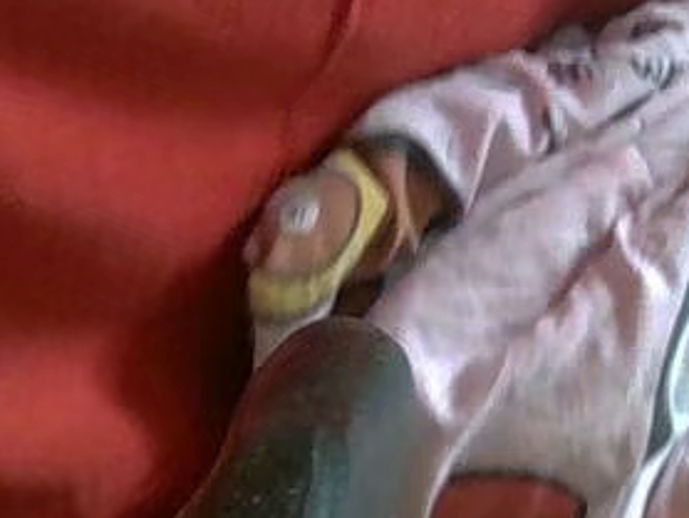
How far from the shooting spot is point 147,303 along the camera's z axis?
30.5 centimetres

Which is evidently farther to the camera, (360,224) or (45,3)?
(360,224)

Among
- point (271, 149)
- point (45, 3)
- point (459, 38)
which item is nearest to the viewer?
point (45, 3)

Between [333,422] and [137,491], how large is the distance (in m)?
0.279

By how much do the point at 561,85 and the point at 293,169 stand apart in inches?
4.89

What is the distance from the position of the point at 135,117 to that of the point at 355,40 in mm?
75

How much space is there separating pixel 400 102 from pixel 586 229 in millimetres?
82

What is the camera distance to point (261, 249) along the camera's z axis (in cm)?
32.4

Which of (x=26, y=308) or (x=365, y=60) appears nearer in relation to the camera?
(x=26, y=308)

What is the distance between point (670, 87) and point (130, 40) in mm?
258

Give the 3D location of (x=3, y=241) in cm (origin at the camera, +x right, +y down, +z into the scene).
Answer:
(-7.4, -0.3, 23.5)

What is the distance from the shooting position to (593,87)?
0.391 m

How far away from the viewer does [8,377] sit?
0.274m

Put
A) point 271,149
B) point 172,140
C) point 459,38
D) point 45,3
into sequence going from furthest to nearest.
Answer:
1. point 459,38
2. point 271,149
3. point 172,140
4. point 45,3

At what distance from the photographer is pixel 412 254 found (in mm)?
356

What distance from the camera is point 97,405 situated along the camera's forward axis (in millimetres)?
310

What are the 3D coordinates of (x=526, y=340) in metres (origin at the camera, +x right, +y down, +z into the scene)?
(0.063, 0.028, 0.341)

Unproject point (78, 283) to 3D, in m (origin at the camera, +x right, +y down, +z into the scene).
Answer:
(-0.067, 0.007, 0.271)

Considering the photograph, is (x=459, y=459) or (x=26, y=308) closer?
(x=26, y=308)

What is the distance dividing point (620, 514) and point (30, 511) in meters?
0.195

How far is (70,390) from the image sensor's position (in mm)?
297

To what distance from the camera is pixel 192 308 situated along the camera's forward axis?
1.070ft

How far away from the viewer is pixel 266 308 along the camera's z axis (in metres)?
0.325
